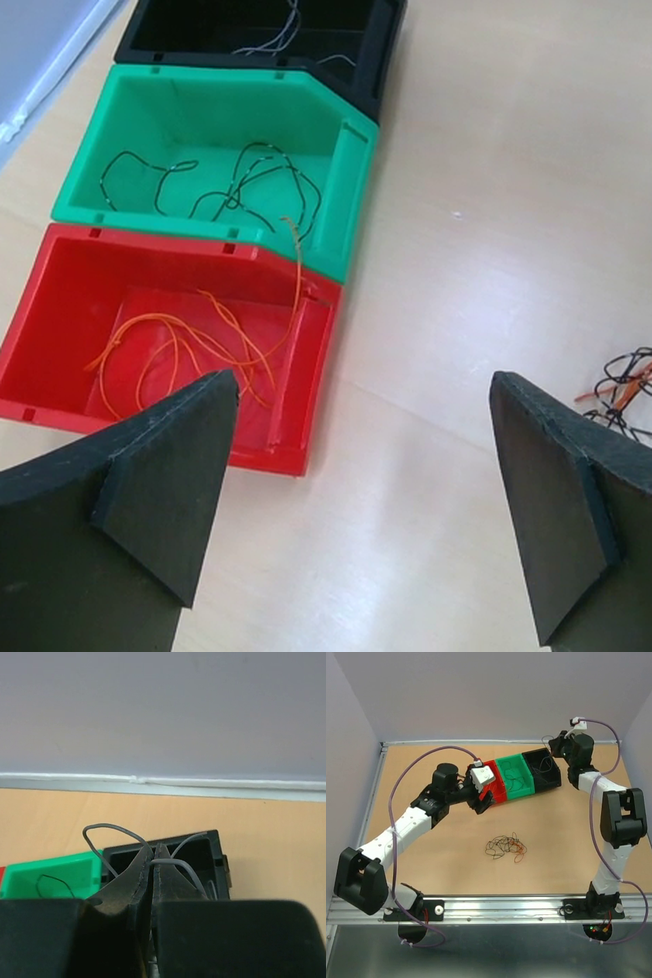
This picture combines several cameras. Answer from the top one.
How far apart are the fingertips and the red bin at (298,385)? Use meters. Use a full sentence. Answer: The gap from the gripper tips to the red bin at (298,385) is around 0.18m.
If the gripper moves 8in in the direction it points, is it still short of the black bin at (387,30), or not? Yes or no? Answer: Yes
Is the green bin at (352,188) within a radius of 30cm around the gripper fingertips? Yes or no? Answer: Yes
